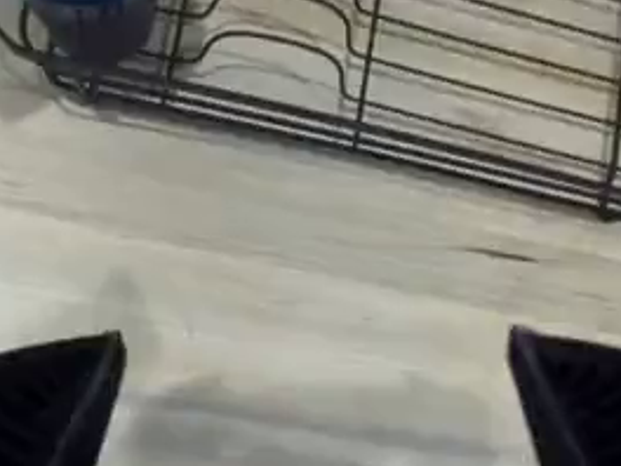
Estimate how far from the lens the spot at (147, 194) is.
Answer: Close to 48.0 centimetres.
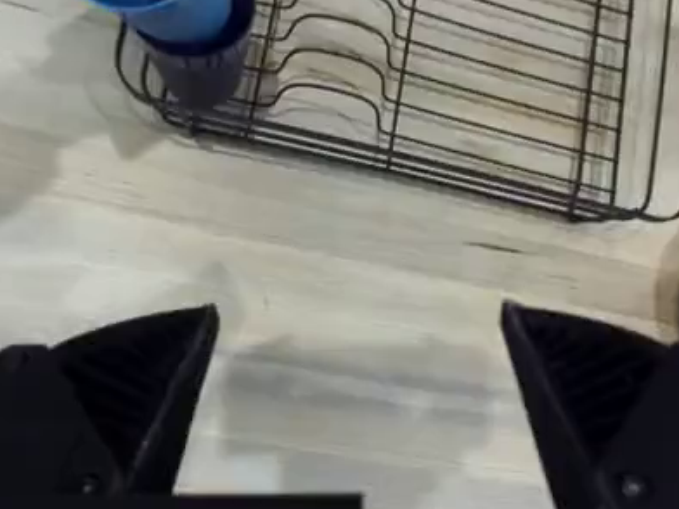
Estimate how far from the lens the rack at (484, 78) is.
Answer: Close to 53.2 centimetres.
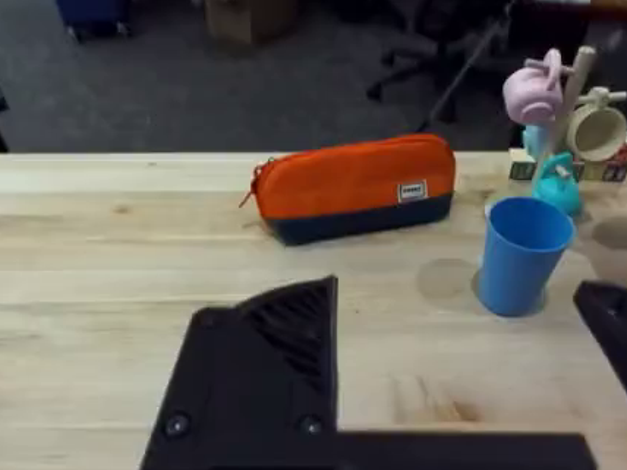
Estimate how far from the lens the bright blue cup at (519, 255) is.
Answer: Close to 45.4 centimetres.
